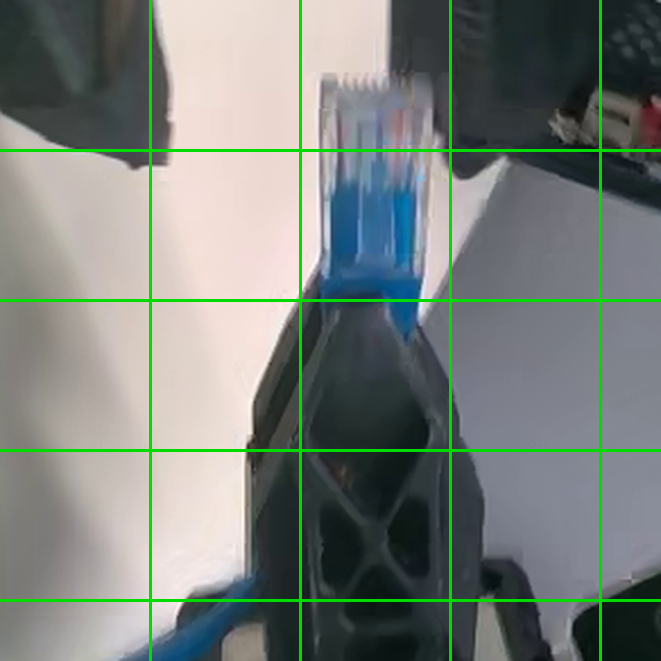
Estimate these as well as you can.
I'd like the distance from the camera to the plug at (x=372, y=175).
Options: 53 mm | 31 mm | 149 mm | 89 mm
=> 89 mm
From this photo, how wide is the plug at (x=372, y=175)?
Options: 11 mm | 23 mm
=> 11 mm
